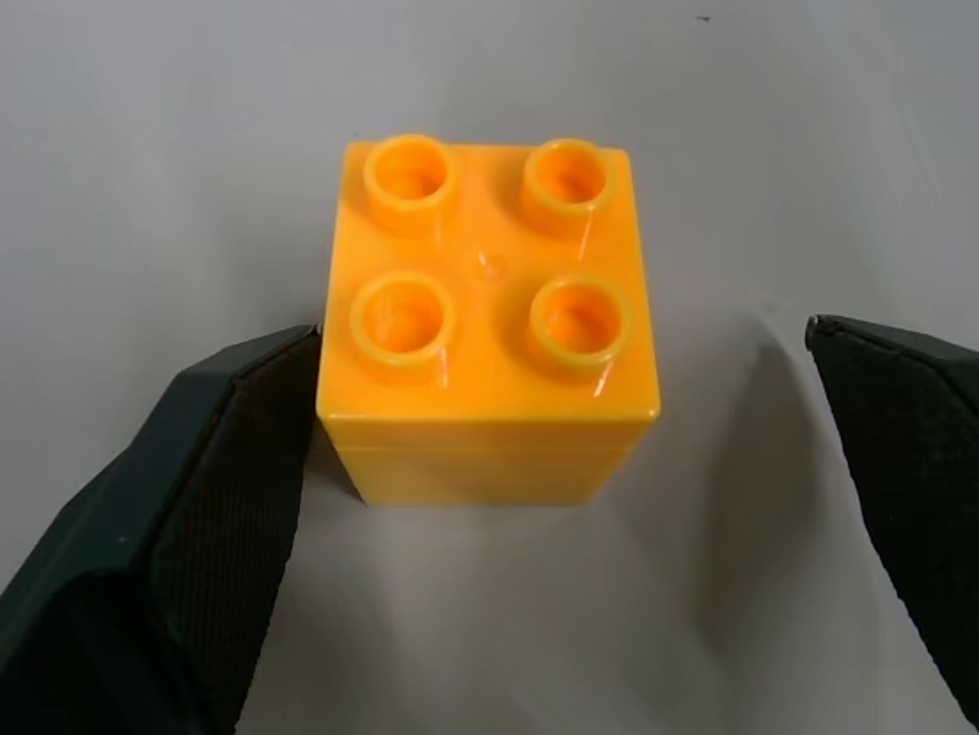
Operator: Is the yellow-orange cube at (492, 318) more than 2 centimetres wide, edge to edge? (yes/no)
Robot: Yes
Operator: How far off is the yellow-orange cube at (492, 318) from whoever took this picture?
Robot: Roughly 7.5 centimetres
